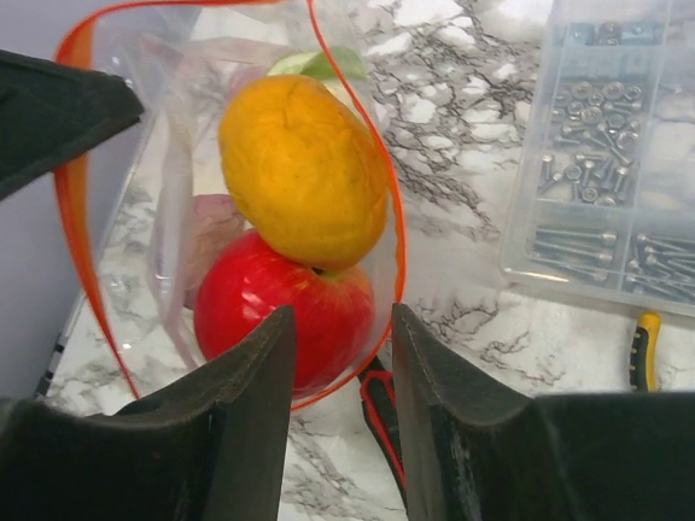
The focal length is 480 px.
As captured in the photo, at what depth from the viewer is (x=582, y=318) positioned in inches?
11.52

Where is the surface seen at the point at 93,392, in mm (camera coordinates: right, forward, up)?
(-242, 457, -126)

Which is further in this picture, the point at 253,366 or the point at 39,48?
the point at 39,48

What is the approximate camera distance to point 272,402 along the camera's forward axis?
0.105 metres

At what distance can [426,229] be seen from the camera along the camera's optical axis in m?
0.349

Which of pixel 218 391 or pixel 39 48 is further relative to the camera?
pixel 39 48

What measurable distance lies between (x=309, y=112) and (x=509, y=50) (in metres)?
0.252

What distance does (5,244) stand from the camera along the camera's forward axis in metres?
0.467

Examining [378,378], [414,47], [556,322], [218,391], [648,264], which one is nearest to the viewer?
[218,391]

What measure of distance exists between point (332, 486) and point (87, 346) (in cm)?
29.2

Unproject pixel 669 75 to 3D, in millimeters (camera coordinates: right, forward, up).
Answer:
(206, 293, 119)

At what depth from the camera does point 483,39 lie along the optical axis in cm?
36.4

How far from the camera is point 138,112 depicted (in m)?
0.160

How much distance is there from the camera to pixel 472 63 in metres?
0.363

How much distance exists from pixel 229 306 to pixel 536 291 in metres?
0.211

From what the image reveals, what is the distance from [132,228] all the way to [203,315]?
338 millimetres

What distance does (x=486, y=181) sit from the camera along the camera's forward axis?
1.108 feet

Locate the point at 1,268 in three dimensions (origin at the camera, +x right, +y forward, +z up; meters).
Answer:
(-0.339, 0.470, -0.008)

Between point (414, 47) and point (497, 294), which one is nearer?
point (497, 294)

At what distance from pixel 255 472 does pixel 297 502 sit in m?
0.293

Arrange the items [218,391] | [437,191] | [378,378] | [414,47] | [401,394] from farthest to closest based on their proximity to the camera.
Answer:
[414,47] > [437,191] > [378,378] > [401,394] > [218,391]

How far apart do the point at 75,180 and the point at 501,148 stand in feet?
0.907

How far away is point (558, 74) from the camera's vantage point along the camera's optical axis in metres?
0.325
